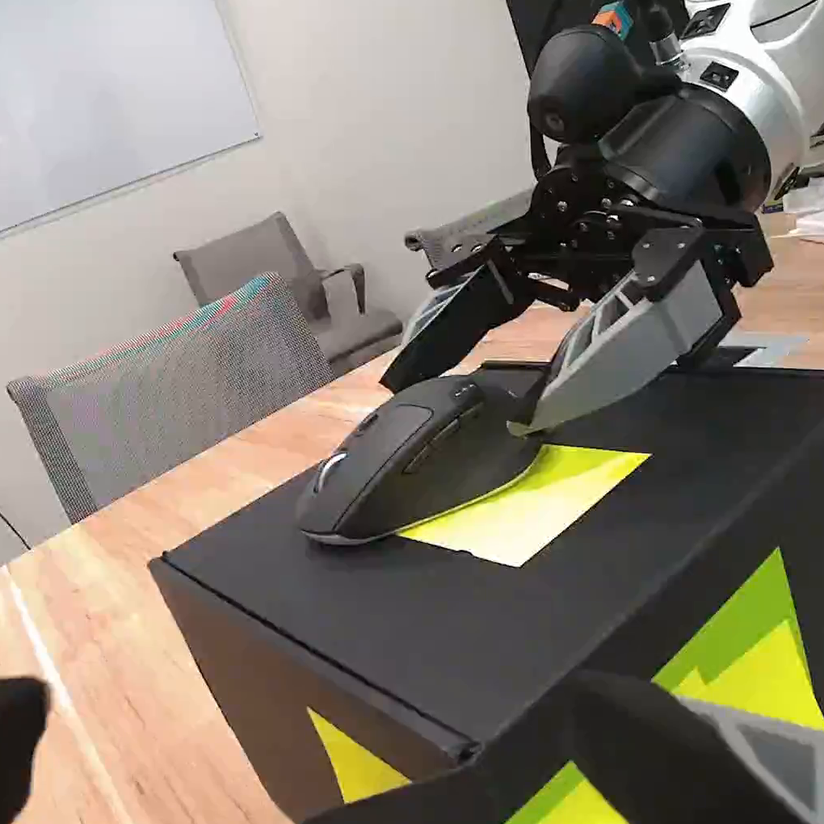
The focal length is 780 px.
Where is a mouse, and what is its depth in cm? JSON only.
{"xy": [436, 448], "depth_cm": 29.2}
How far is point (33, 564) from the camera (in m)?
0.887
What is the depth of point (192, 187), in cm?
270.9
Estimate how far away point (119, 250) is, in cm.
262.8
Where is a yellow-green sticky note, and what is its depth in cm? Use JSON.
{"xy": [565, 481], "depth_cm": 28.4}
